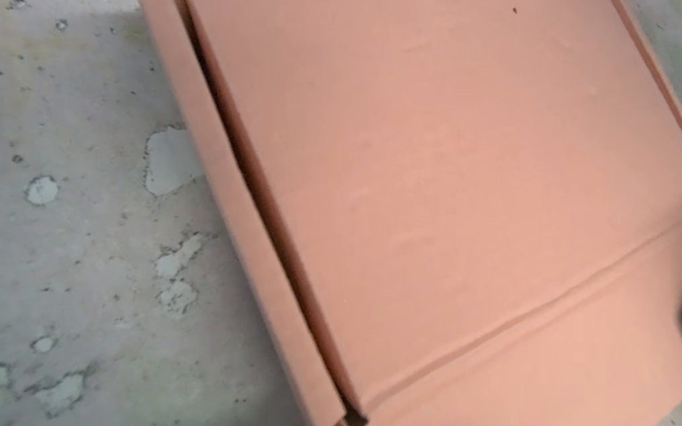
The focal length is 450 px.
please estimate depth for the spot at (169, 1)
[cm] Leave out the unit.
11.4
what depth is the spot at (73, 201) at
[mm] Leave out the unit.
136
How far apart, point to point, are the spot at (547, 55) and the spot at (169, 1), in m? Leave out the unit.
0.105
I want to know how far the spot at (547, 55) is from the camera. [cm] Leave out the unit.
13.7
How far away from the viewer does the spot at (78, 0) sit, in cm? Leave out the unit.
15.8
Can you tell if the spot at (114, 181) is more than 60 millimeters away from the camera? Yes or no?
yes
